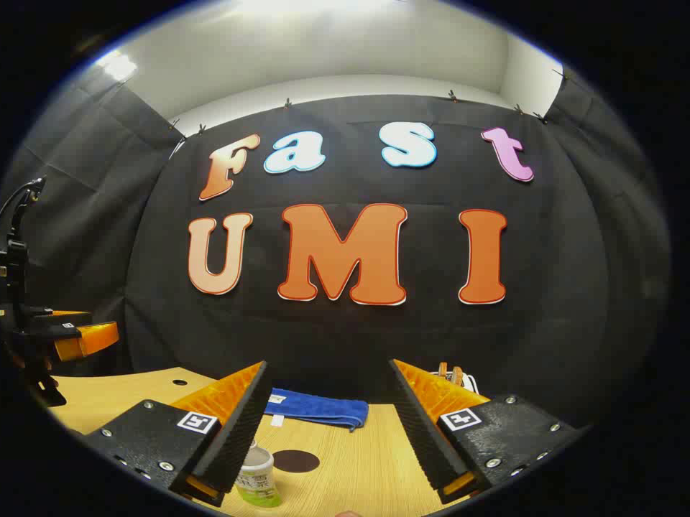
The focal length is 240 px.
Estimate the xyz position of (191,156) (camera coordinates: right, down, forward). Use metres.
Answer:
(-0.722, -0.569, 0.820)

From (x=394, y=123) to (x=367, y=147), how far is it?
18.3cm

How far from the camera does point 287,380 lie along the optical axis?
0.547 metres

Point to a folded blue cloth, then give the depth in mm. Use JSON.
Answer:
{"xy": [316, 409], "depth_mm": 445}

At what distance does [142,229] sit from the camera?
2.375ft

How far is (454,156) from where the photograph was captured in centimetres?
61.2

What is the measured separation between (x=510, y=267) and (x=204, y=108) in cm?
184.4

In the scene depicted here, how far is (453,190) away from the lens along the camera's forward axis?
584mm

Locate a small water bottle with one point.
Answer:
(258, 482)

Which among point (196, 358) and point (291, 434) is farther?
point (196, 358)

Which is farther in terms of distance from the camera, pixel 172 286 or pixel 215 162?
pixel 215 162

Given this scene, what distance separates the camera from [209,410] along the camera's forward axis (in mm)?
68

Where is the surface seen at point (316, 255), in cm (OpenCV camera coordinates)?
(-7.3, -0.7, 58.7)

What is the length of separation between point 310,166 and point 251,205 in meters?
0.234

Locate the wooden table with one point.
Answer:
(359,467)

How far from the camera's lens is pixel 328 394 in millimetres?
529

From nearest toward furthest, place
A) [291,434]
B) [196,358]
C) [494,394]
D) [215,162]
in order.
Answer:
[291,434], [494,394], [196,358], [215,162]

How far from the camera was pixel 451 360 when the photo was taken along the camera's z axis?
499mm

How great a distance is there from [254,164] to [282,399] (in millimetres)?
867

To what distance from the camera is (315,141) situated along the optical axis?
2.304 feet

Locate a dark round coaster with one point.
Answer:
(295, 460)
